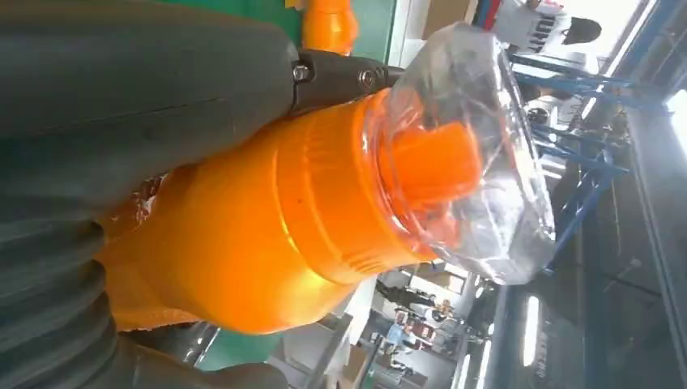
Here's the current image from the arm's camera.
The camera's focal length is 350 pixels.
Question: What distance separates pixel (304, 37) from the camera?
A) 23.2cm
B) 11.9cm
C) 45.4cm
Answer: C)

